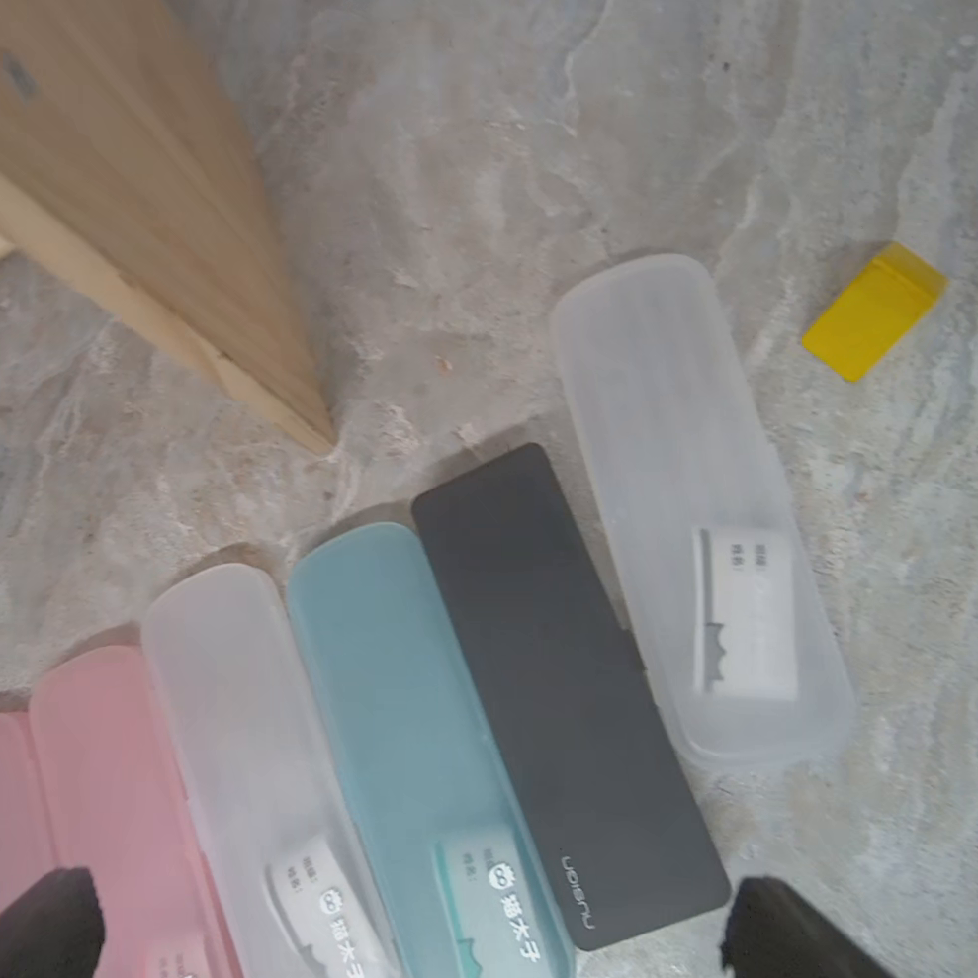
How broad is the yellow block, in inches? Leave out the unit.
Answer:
1.2
